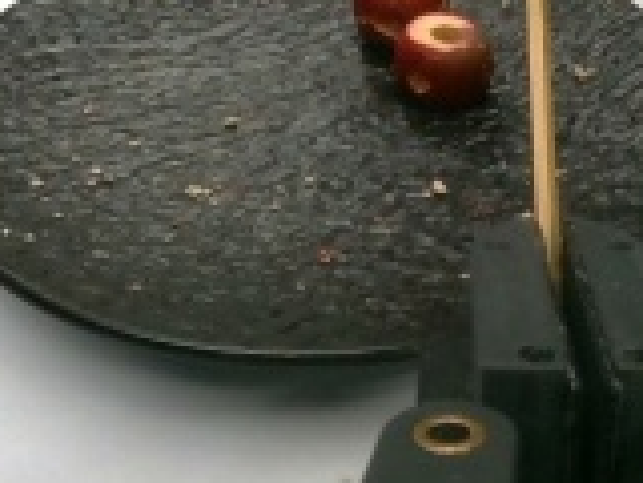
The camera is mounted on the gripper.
How much distance separates the camera from the round black plate at 215,167? Use centimetres. Answer in a sentence. Not visible? Then just say "NOT_FOUND".
Answer: The depth is 23.9 centimetres.
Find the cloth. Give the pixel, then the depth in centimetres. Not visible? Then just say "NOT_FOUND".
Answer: NOT_FOUND
